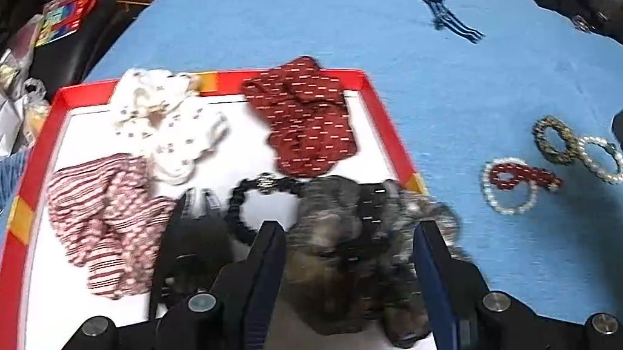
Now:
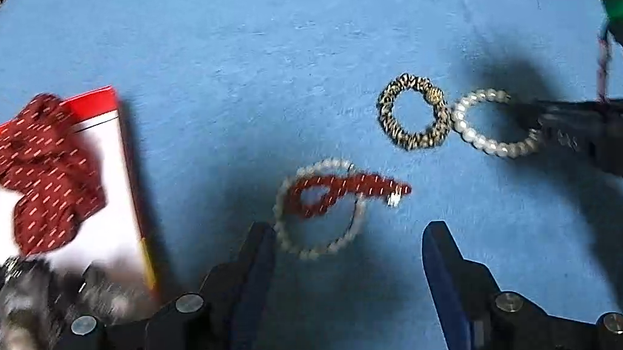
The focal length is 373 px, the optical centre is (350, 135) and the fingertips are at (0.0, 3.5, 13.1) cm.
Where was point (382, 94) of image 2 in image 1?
[537, 125]
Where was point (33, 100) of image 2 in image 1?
[302, 58]
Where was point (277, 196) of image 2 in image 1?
[484, 172]
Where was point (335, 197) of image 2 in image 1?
[519, 180]
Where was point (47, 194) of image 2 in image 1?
[326, 128]
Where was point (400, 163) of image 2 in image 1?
[552, 169]
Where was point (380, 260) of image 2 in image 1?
[548, 222]
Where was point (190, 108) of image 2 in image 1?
[403, 105]
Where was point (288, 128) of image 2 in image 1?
[478, 132]
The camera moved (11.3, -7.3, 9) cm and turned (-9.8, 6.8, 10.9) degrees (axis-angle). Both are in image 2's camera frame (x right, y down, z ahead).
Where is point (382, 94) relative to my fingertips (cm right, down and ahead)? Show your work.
Same point in image 1: (537, 125)
Lens distortion: too large to triangulate
Depth: about 26.9 cm
Right of the camera = (x - centre x) * depth / focal length = (382 - 350) * 26.9 / 373 = 2.3 cm
Down from the camera = (y - centre y) * depth / focal length = (94 - 135) * 26.9 / 373 = -3.0 cm
From the fingertips = (right, down, depth) - fingertips = (2.3, -3.0, 26.9) - (0.0, 3.5, 13.1) = (2.3, -6.5, 13.8) cm
Between the fingers? no
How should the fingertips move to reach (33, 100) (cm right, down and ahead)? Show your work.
Same point in image 1: (302, 58)
Lens distortion: too large to triangulate
Depth: about 16.9 cm
Right of the camera: about -19.8 cm
Down from the camera: about -2.2 cm
From the fingertips = (right, down, depth) - fingertips = (-19.8, -2.2, 16.9) - (0.0, 3.5, 13.1) = (-19.8, -5.7, 3.8) cm
Between the fingers? no
